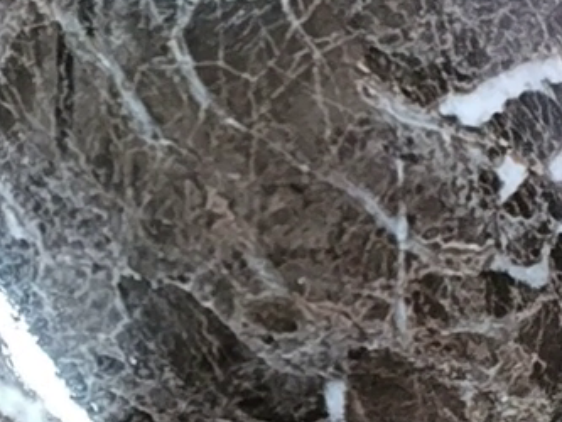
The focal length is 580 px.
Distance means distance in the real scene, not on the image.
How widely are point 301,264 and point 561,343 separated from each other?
0.169 ft

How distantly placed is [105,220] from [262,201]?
0.026 m

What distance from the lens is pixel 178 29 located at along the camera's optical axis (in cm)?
9.0

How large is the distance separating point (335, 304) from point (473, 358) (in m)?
0.027

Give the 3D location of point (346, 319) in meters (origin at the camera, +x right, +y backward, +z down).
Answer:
(0.011, -0.094, 0.018)

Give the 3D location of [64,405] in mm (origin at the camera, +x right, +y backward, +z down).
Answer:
(-38, -93, 35)

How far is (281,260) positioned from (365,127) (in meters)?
0.025

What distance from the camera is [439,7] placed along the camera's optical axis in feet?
0.300

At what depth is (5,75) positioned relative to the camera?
0.089 m

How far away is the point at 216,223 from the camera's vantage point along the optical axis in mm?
92

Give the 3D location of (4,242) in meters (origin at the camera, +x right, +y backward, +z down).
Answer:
(-0.047, -0.091, 0.005)

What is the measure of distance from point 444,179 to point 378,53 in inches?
0.92

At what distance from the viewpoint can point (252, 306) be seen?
0.307 ft

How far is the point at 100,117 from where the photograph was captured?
0.090 m

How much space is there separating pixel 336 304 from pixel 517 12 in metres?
0.059

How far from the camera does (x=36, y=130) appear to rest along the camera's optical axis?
90 mm

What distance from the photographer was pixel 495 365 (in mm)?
97

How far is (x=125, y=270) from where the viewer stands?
9.2 centimetres
